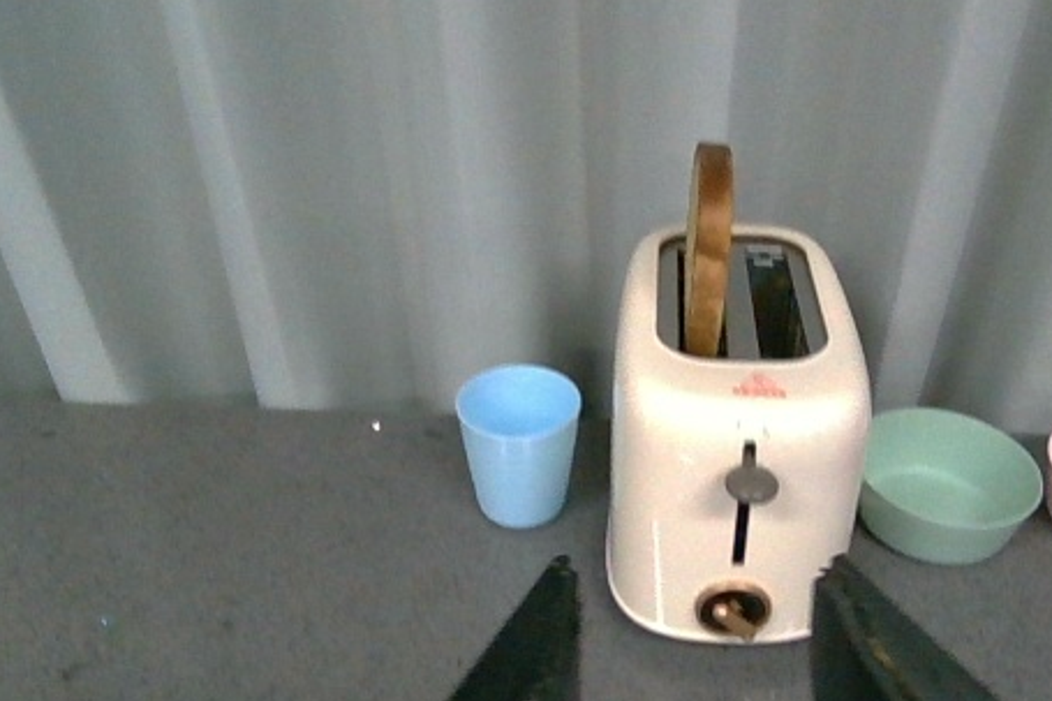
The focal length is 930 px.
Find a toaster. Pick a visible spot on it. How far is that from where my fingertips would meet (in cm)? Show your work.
Where the fingertips would meet: at (686, 590), depth ≈ 10.2 cm
Toaster: at (736, 445), depth ≈ 43.4 cm
Forward = object depth - fingertip depth = 43.4 - 10.2 = 33.2 cm
Right of the fingertips ≈ 5.3 cm
Down from the fingertips ≈ 0.2 cm
Total distance = √(forward² + right² + down²) = √(33.2² + 5.3² + 0.2²) = 33.6 cm
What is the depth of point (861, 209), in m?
0.618
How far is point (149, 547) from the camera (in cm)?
58.4
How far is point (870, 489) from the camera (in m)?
0.581
